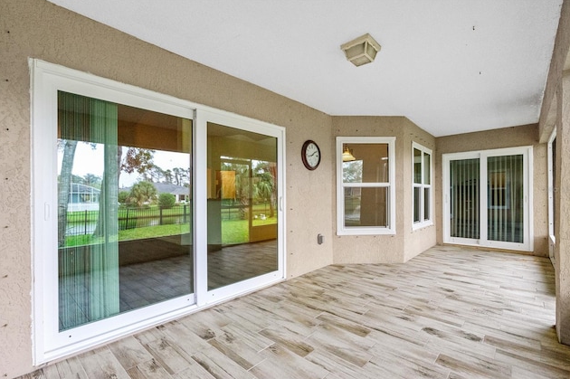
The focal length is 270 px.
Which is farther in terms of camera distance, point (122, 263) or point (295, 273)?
point (295, 273)

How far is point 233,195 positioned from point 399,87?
2391mm

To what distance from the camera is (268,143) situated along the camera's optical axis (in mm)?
3488

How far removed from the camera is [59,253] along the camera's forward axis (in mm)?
1934

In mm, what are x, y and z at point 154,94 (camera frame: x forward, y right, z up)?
(2391, -1155, 839)

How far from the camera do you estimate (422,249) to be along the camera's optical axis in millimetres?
5281

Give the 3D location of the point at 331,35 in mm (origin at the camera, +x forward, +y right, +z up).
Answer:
(2249, 386, 1276)

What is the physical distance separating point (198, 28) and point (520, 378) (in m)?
3.34

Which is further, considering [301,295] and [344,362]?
[301,295]

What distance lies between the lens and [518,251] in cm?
519

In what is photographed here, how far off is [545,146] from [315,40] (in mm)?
5236

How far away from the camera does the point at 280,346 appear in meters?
2.09

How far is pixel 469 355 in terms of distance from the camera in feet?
6.44

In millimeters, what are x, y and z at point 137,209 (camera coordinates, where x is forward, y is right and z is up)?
(2347, -1275, -172)

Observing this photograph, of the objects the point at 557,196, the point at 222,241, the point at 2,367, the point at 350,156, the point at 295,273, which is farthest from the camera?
the point at 350,156

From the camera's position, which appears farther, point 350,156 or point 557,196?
point 350,156

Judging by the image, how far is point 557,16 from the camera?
1.99 metres

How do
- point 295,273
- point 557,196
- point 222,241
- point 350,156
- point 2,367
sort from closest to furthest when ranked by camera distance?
point 2,367, point 557,196, point 222,241, point 295,273, point 350,156

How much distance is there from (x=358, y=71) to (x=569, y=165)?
192 cm

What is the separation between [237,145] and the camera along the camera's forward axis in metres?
3.12

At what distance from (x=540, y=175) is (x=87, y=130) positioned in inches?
268

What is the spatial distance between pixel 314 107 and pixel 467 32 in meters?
2.16

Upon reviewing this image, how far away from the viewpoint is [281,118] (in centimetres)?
363
